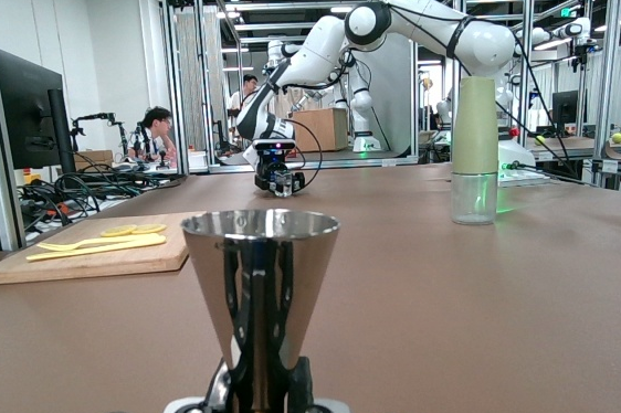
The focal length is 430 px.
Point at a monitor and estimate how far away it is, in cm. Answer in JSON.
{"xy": [25, 82], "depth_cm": 121.7}
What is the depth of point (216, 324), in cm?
12.2
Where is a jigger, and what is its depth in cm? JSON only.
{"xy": [261, 260], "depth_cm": 10.6}
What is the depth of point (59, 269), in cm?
52.0
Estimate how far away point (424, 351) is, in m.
0.311
